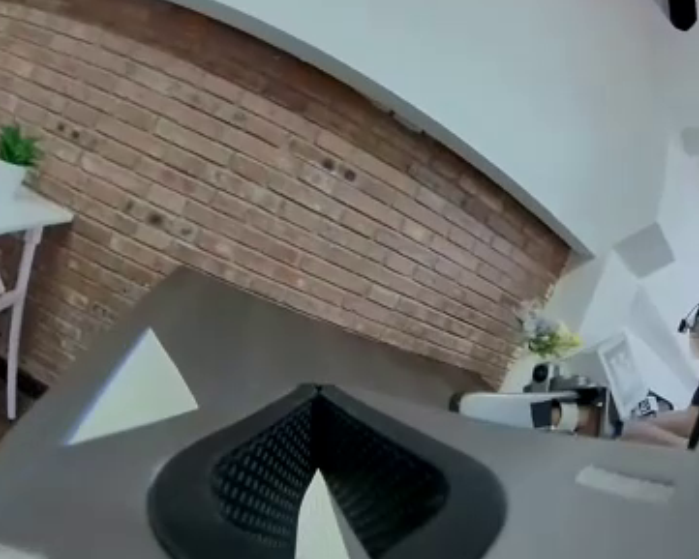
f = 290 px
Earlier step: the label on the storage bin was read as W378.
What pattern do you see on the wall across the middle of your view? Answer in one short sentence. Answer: It has rows of reddish-brown bricks separated by mortar lines.
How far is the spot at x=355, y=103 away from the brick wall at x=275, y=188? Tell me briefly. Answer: Best guess: 13.1 inches.
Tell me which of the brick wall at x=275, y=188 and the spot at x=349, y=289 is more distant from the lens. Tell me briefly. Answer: the spot at x=349, y=289
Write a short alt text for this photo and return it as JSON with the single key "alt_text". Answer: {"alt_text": "Tilted wide-angle view of a grey surface in front of a brick wall, with a green plant on a white table at the left and flowers and a framed item at the right."}
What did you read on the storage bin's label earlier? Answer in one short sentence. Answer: The storage bin's label read W378.
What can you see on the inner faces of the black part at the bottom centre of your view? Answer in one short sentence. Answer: They have a mesh-like texture of small repeated openings or dimples.
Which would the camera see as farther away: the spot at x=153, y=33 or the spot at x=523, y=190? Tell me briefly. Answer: The spot at x=523, y=190 is the more distant one.
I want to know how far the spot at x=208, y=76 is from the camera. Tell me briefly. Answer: It's roughly 24.0 inches from the lens.
